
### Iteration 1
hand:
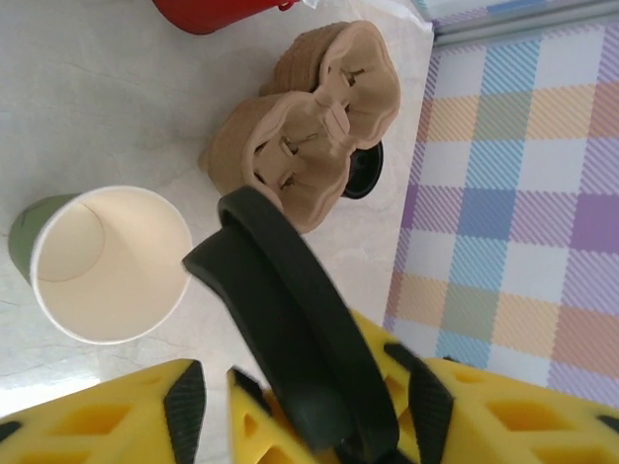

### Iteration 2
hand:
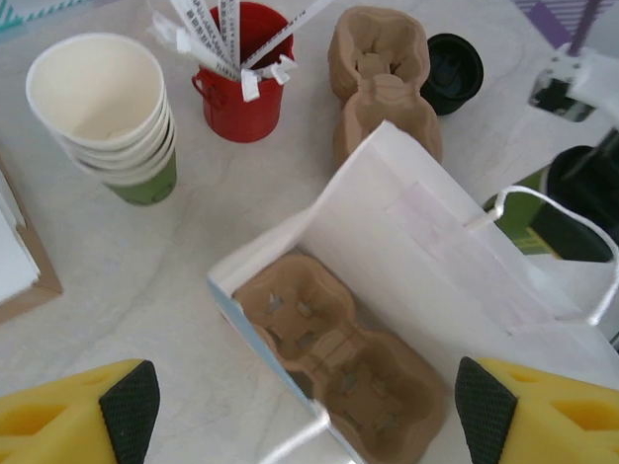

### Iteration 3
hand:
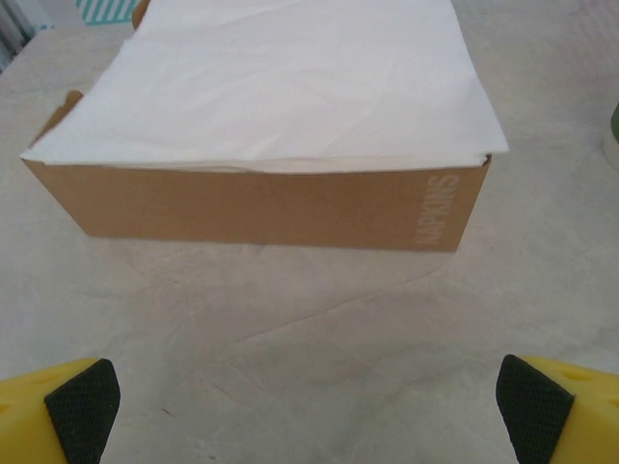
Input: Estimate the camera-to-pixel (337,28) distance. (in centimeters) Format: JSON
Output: {"answer_cm": 21.9}
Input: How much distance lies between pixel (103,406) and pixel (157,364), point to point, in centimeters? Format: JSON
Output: {"answer_cm": 9.1}
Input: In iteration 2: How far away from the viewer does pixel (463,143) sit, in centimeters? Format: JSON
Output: {"answer_cm": 52.3}
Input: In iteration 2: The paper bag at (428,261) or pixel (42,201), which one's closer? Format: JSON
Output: {"answer": "paper bag at (428,261)"}
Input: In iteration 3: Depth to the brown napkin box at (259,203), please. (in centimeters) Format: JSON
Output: {"answer_cm": 17.8}
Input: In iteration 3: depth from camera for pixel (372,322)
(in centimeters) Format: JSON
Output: {"answer_cm": 17.7}
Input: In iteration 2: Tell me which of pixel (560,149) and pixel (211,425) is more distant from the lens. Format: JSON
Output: {"answer": "pixel (560,149)"}
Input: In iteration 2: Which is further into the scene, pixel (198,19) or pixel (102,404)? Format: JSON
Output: {"answer": "pixel (198,19)"}
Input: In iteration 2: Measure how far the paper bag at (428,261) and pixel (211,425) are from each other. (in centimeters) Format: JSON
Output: {"answer_cm": 27.4}
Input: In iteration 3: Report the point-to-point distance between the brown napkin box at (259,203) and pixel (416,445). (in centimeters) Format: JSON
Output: {"answer_cm": 11.8}
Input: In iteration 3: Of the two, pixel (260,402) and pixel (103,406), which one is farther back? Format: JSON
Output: {"answer": "pixel (260,402)"}
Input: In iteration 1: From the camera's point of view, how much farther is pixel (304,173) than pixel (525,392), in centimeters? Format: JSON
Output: {"answer_cm": 30.2}
